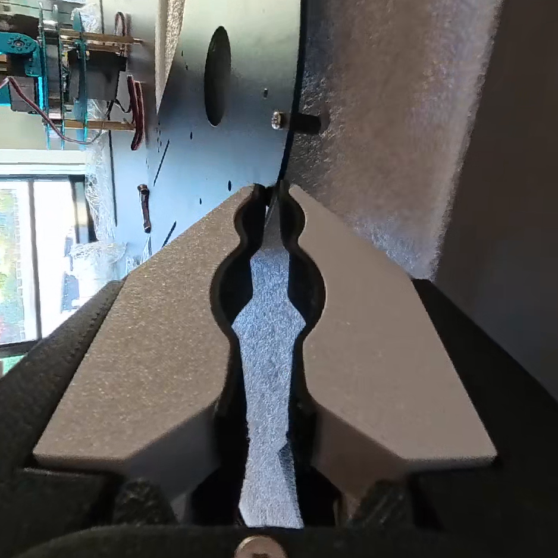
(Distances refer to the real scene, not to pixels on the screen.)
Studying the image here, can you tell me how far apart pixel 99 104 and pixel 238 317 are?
0.30 m

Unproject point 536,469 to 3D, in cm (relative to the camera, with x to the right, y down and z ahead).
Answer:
(3.4, 2.4, 6.6)

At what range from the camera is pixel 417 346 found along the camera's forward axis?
0.271ft

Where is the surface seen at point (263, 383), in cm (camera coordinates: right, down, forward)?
(-0.7, 4.1, 20.3)

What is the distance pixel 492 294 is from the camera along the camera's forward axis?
0.333ft

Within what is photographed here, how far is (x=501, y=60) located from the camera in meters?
0.09

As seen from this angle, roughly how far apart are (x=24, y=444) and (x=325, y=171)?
108 mm

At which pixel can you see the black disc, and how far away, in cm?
(243, 8), 16.4 cm

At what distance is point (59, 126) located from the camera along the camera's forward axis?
373mm

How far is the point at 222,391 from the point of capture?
0.07 metres

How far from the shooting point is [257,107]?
156mm

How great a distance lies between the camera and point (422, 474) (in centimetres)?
6.6

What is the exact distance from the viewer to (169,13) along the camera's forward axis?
0.29 meters
